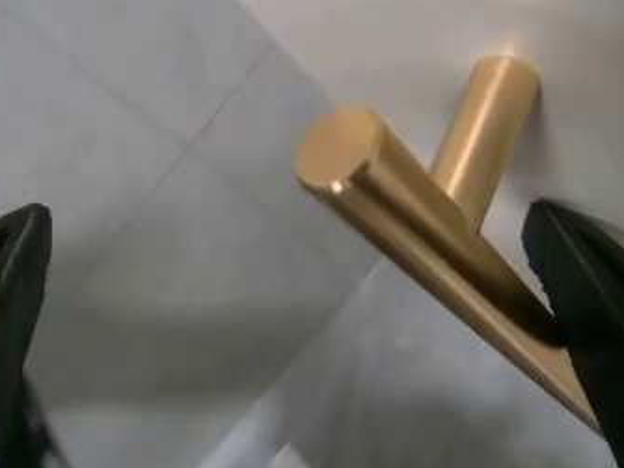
camera depth of pixel <122, 17>: 524 mm
pixel <310, 109> camera distance: 682 mm
pixel <332, 433> camera range: 896 mm
pixel <233, 168> observed depth: 685 mm
